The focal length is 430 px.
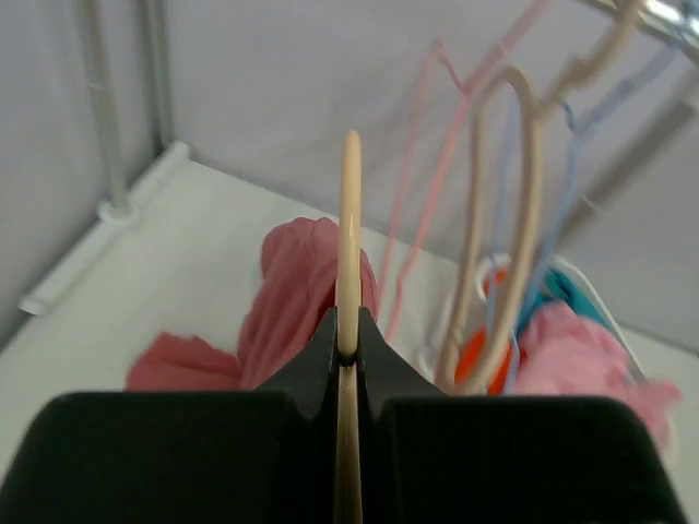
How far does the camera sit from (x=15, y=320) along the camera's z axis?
1.771 feet

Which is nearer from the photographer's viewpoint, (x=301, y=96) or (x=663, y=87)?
(x=663, y=87)

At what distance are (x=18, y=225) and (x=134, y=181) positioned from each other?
248mm

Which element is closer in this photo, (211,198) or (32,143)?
(32,143)

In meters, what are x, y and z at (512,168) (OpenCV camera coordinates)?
(0.242, -0.147, 0.646)

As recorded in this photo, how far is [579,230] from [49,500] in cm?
42.2

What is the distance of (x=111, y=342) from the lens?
1.836 ft

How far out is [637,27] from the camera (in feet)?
0.869

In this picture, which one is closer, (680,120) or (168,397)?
(168,397)

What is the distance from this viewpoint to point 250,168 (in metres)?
0.765

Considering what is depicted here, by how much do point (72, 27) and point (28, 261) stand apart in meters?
0.286

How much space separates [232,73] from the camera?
628mm

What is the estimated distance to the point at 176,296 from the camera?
62.0 centimetres

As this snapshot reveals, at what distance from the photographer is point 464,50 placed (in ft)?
1.740

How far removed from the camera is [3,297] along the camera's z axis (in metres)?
0.516

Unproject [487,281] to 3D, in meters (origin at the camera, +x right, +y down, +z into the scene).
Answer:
(0.226, 0.026, 0.718)

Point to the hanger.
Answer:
(351,218)

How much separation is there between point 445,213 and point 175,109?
487mm
